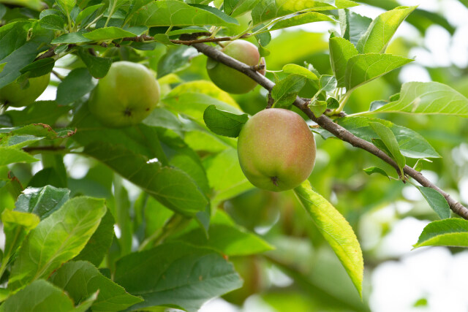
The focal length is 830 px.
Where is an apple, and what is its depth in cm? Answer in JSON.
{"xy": [276, 150], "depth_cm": 56.2}
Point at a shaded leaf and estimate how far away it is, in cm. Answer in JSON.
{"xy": [56, 240], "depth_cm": 49.3}
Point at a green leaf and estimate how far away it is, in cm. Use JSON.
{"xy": [151, 177], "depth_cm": 64.6}
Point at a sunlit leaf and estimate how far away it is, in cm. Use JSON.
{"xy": [335, 231], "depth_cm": 58.3}
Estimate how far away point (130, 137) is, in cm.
70.2
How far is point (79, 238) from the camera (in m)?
0.50
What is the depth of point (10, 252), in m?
0.51
